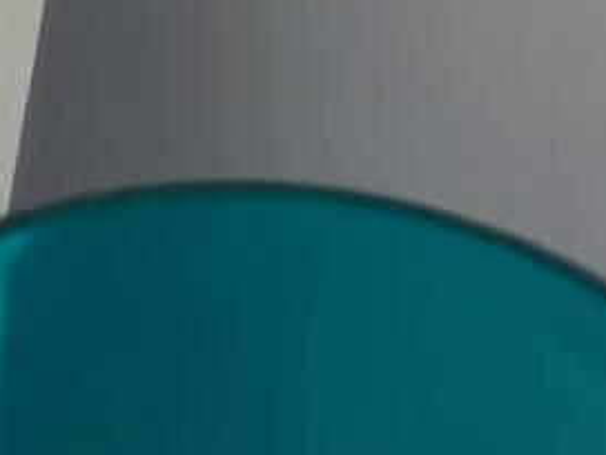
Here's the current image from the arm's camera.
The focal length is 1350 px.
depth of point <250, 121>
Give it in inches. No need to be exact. 23 in.
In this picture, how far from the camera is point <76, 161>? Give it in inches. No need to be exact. 24 in.
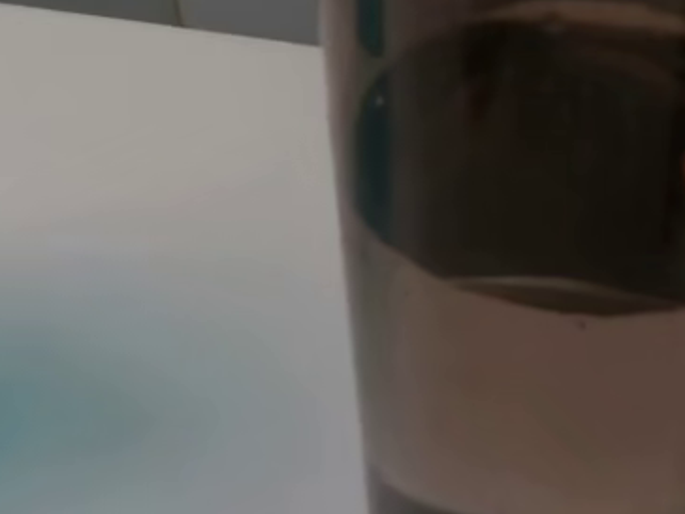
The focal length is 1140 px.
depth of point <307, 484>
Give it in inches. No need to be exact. 10 in.
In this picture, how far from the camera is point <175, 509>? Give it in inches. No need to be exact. 9 in.
